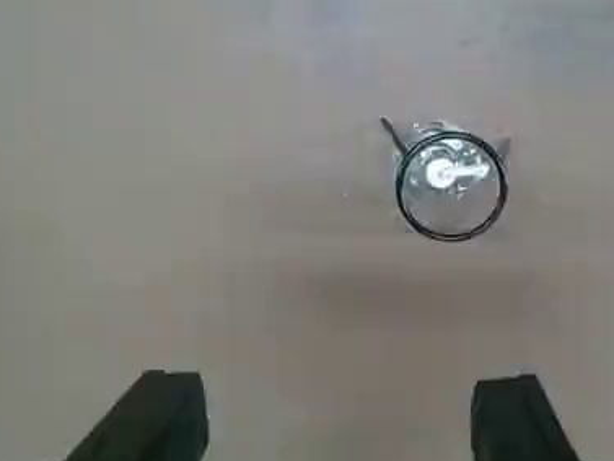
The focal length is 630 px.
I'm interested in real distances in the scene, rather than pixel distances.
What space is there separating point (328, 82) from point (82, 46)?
0.225 m

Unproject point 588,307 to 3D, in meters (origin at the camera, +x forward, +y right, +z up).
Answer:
(0.581, 0.270, -0.074)

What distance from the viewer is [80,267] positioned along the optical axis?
0.638 metres

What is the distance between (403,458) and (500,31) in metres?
0.427

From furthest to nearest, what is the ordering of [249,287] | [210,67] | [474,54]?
[249,287]
[210,67]
[474,54]

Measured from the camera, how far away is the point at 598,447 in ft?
2.015

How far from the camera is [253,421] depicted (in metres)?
0.654

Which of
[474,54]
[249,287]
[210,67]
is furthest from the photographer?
[249,287]

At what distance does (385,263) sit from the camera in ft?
1.958

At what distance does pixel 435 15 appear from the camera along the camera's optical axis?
53.6 centimetres

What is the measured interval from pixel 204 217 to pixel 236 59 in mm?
150

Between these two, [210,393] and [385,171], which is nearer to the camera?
[385,171]

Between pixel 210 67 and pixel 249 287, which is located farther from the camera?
pixel 249 287

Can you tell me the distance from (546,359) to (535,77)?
271mm

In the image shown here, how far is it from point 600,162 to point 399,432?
32.9cm

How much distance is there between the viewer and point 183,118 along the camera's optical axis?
58.9 centimetres

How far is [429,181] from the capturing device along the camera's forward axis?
0.450 metres

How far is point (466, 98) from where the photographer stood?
0.550 meters

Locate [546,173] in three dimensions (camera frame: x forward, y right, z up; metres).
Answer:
(0.556, 0.220, 0.052)

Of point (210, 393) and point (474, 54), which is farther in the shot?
point (210, 393)

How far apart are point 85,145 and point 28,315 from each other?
0.593 feet

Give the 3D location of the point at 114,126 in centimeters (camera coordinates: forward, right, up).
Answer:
(60.0, -17.5, 9.7)

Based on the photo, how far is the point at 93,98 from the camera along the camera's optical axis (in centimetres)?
59.6
